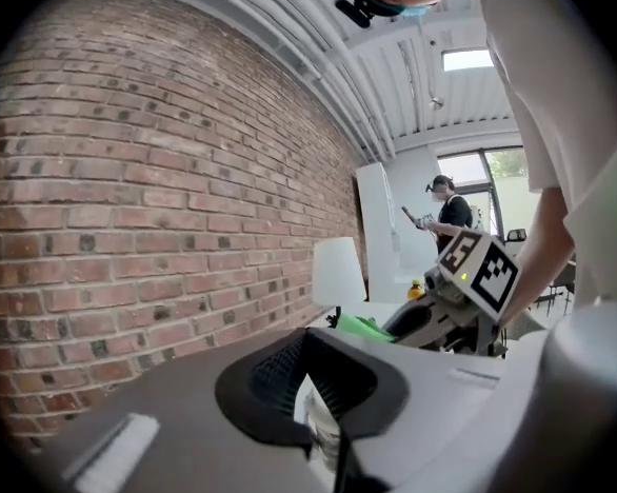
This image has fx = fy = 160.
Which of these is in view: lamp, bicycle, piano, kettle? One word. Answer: Lamp
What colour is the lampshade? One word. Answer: White
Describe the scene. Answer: A wide-angle view from a gripper shows its black jaws close up, with a brick wall on the left and a white lamp beyond. On the right, someone's arm is near a second device carrying black-and-white square markers. Another person in a dark top and cap stands in the background near tall windows.
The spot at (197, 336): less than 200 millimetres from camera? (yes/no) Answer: no
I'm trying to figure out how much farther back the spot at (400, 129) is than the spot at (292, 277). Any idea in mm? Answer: Roughly 1444 millimetres.
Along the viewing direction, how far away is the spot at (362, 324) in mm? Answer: Estimated at 179 millimetres.
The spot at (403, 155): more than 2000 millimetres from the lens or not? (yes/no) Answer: yes
